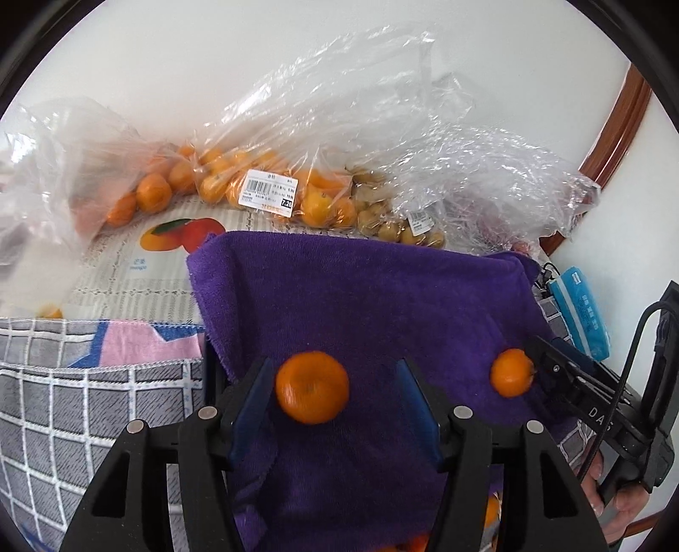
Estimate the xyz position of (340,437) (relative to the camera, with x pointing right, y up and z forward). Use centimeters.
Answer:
(0.3, -8.7, 14.4)

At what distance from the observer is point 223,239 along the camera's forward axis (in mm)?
163

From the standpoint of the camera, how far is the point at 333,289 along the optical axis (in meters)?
0.203

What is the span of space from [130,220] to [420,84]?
1.127 feet

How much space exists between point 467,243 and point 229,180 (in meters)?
0.274

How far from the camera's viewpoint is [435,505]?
4.86 inches

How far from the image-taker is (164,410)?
12.0 cm

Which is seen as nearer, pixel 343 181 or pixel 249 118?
pixel 249 118

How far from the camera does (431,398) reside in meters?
0.081

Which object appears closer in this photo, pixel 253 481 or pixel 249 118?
pixel 253 481

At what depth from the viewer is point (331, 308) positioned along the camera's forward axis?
0.644ft

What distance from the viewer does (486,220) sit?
0.263 meters

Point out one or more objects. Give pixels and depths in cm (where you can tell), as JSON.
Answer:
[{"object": "purple towel", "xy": [368, 297], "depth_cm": 21.1}, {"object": "orange mandarin", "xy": [312, 387], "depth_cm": 13.0}, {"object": "grey checked cloth", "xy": [64, 404]}]

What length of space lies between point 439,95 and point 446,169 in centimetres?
11.2

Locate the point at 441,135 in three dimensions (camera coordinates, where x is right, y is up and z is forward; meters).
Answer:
(0.112, 0.167, 0.220)

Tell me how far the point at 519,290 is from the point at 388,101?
0.839 ft

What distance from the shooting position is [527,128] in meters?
0.276

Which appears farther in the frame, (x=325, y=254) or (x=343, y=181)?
(x=343, y=181)
